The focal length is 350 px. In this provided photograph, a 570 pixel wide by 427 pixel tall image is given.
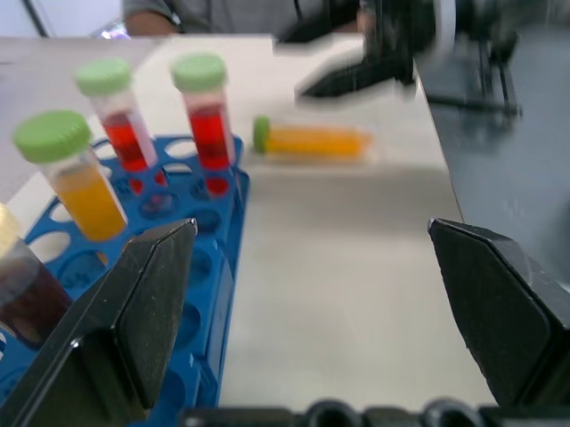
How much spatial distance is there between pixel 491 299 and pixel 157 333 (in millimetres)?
71

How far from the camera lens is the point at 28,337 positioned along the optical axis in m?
0.169

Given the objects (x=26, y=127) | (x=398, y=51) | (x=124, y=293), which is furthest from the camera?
(x=398, y=51)

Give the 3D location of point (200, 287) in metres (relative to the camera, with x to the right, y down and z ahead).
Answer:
(-0.047, 0.041, 0.195)

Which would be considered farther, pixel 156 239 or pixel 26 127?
pixel 26 127

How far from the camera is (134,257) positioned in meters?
0.072

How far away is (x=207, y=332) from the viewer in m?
0.180

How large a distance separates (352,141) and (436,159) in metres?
0.084

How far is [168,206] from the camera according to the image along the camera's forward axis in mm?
250

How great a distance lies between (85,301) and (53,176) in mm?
158

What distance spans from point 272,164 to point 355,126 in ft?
0.359

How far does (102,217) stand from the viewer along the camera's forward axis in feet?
0.713

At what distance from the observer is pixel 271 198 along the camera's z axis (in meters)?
0.309

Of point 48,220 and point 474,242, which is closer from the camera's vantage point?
point 474,242

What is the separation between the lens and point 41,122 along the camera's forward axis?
0.596 ft

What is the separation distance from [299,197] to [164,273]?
0.774ft

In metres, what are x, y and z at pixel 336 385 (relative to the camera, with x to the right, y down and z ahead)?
(0.029, 0.096, 0.195)

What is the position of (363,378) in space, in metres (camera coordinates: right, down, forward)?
(0.044, 0.093, 0.197)

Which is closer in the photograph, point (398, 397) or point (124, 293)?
point (124, 293)

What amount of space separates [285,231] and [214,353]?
0.388 feet

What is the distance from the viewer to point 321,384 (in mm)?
196

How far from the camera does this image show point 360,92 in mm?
239

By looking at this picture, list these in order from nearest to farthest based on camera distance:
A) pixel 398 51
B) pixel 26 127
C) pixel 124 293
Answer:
1. pixel 124 293
2. pixel 26 127
3. pixel 398 51
